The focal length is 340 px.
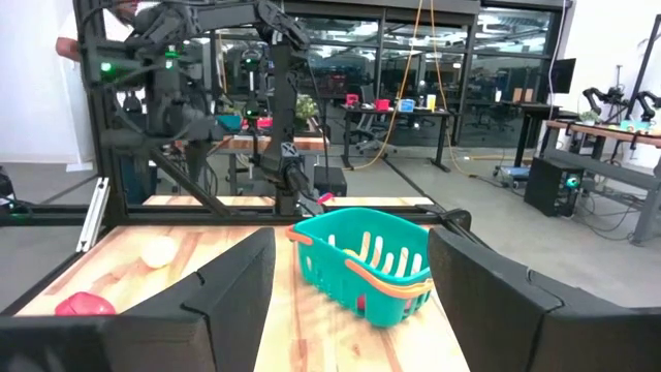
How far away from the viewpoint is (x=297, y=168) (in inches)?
28.74

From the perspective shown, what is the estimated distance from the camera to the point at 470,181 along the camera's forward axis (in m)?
4.28

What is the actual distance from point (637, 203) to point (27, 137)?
6.28 m

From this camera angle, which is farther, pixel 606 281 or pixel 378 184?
pixel 378 184

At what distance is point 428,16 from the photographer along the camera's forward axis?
14.850 ft

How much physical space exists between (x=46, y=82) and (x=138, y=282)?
4231mm

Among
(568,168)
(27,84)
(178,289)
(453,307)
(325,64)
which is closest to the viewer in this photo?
(178,289)

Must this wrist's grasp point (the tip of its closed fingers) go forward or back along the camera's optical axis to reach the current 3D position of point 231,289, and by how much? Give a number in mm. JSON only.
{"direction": "back", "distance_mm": 43}

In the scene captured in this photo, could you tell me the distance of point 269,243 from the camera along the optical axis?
0.09 m

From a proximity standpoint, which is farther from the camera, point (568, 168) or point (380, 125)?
point (380, 125)

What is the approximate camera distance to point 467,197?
3649mm

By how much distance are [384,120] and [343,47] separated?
1207 mm

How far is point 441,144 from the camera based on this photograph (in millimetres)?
4873

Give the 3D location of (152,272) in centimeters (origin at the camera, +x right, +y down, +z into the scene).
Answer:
(-29.7, 14.5, 55.2)

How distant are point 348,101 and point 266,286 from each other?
179.61 inches

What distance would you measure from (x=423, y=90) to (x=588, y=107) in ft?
6.46

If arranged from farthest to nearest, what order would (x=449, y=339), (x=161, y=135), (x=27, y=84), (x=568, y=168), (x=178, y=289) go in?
(x=27, y=84), (x=568, y=168), (x=161, y=135), (x=449, y=339), (x=178, y=289)

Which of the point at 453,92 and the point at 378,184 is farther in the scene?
the point at 453,92

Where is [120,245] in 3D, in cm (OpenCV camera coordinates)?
(-39.9, 11.5, 62.9)

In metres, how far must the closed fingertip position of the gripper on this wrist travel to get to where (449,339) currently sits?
0.41

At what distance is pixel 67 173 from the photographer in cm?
361.3

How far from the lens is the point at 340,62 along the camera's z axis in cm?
461.7

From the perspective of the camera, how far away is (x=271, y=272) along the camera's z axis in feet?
0.32

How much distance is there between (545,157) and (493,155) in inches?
71.80

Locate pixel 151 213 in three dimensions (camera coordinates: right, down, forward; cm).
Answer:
(-40.2, 6.4, 74.5)

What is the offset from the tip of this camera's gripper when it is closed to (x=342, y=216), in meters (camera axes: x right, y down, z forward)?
(0.010, 0.040, 0.513)

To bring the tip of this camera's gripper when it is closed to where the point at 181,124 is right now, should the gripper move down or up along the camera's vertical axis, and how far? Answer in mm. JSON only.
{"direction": "up", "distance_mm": 109}
